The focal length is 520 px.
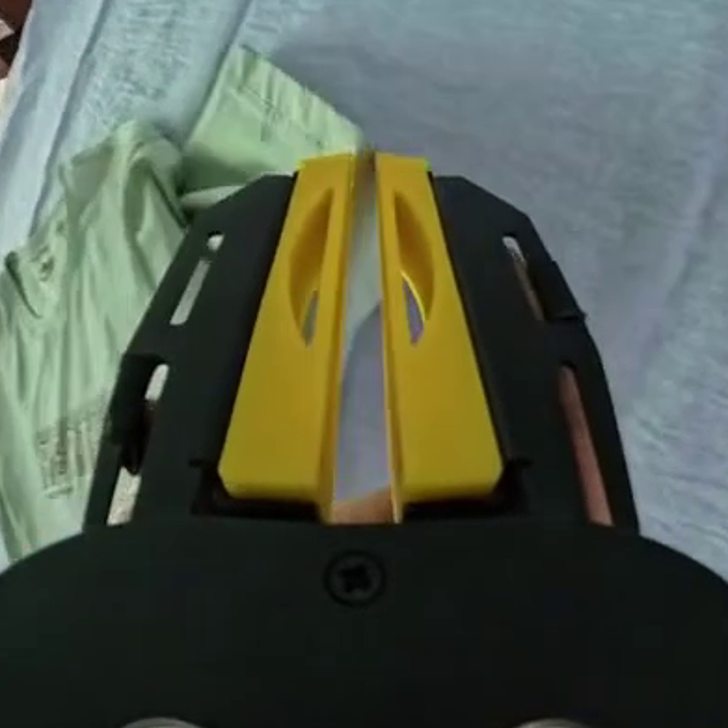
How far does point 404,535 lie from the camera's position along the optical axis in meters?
0.059

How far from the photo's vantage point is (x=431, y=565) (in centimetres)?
5.7

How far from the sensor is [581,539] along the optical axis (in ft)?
0.189

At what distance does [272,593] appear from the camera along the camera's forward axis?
55 mm

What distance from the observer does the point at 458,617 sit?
2.11 inches

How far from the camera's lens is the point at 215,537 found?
5.8 centimetres

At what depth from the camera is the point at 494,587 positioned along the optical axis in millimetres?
55
